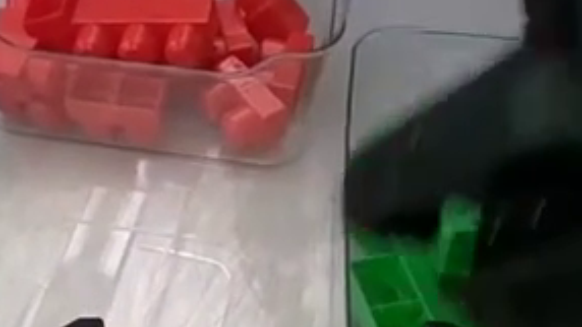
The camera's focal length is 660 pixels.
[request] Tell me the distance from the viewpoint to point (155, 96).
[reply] The camera is 41.3 centimetres from point (155, 96).
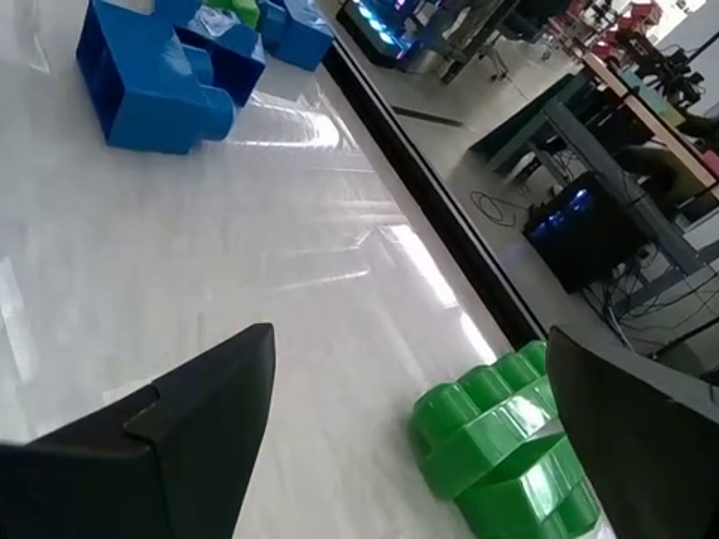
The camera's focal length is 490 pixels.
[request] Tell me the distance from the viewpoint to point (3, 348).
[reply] The camera is 14.6 centimetres from point (3, 348).
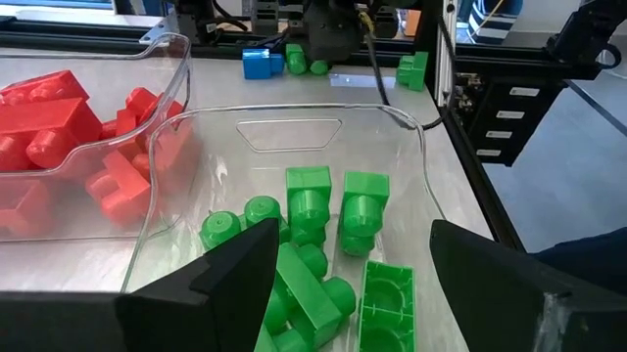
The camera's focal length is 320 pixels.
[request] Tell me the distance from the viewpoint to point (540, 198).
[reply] The camera is 136.3 centimetres from point (540, 198).
